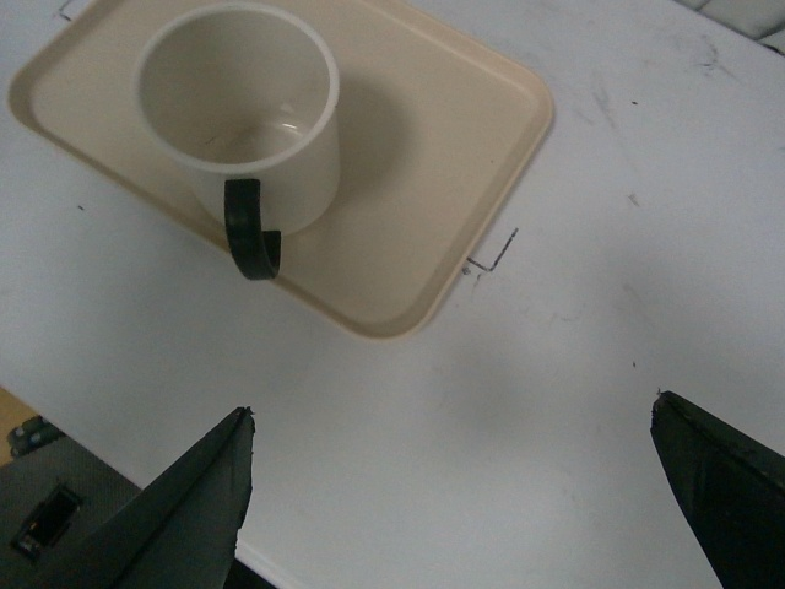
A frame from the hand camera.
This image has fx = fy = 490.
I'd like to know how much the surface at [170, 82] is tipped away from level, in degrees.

74

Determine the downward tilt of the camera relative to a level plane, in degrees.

72

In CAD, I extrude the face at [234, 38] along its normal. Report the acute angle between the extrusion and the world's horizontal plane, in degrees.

6

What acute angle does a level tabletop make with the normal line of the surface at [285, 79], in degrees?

2

